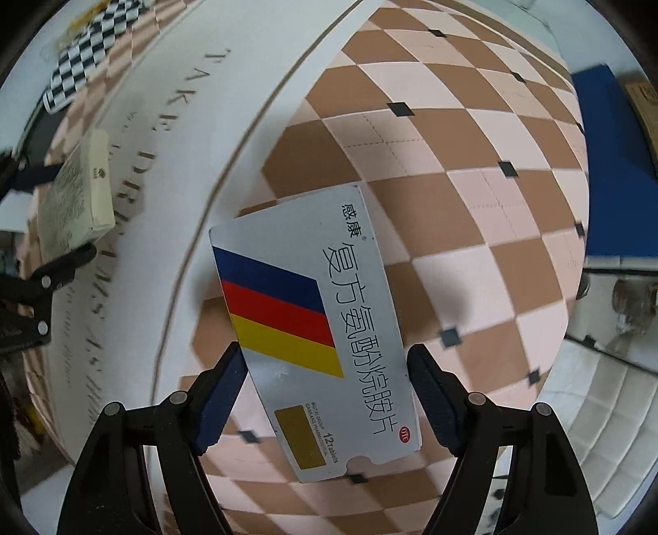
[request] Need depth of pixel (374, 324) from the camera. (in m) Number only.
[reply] 0.10
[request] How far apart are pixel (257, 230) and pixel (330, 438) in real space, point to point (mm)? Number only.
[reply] 100
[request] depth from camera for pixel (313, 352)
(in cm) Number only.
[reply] 10
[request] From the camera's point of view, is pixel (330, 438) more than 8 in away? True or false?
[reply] false
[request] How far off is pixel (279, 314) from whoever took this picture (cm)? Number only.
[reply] 10
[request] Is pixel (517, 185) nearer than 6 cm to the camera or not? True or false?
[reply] false
